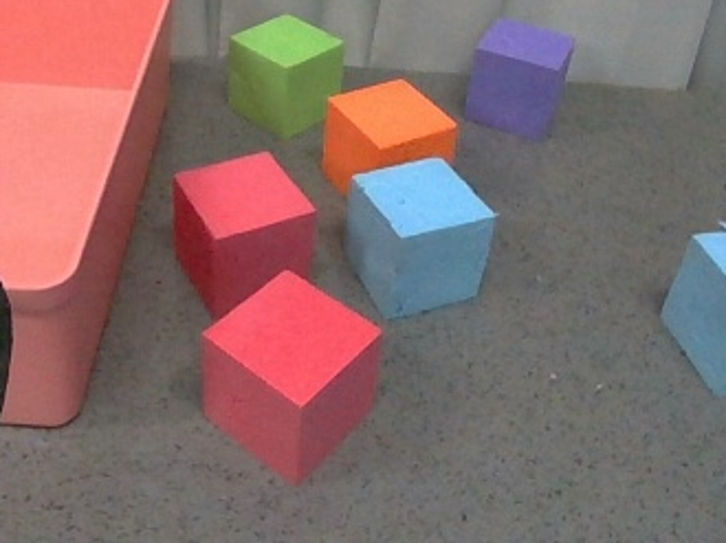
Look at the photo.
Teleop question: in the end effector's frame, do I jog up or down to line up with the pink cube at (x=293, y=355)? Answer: down
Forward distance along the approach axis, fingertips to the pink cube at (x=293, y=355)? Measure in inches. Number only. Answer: 8.3
